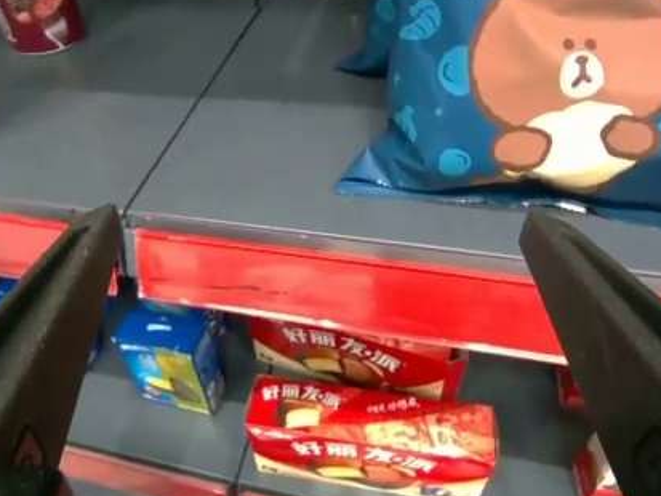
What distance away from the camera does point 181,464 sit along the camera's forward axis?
0.631 m

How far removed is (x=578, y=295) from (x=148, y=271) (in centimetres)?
23.0

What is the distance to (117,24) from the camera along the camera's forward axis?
46.6 centimetres

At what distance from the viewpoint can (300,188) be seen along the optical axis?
300mm

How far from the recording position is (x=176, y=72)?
0.400m

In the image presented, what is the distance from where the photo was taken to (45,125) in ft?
1.162

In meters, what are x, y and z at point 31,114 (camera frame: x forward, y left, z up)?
(0.365, 0.218, 0.097)

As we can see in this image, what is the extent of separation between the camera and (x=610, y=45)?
9.29 inches

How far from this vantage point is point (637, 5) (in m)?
0.229

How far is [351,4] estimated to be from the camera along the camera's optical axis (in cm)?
47.7

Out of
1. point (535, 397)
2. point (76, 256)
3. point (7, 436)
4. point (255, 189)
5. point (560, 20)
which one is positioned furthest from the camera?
point (535, 397)

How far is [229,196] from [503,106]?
148 mm

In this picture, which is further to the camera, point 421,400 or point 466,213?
point 421,400

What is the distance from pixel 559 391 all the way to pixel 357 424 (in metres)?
0.275

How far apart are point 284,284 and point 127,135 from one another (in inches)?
6.39

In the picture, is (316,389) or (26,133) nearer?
(26,133)

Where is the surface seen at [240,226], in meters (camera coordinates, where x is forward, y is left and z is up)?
(0.276, 0.048, 0.011)

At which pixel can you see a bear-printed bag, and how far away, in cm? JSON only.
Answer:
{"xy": [578, 71], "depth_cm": 24.2}
